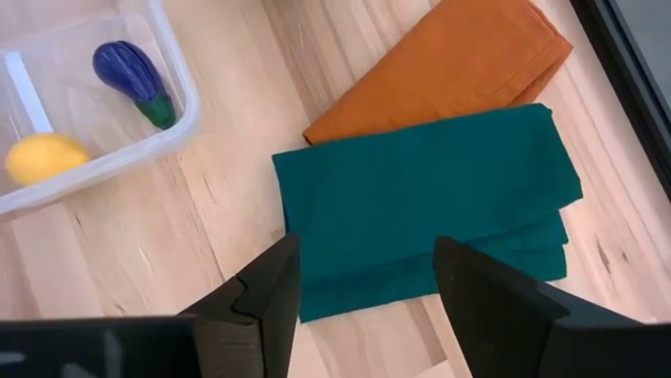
Of two statements, 'the purple eggplant is left of the centre' and 'the purple eggplant is right of the centre', which is false, the second or the first?
A. the second
B. the first
A. the second
Suppose the picture is mirrored left-to-right. Is the white strip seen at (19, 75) then to the right or left of the purple eggplant?
A. left
B. right
B. right
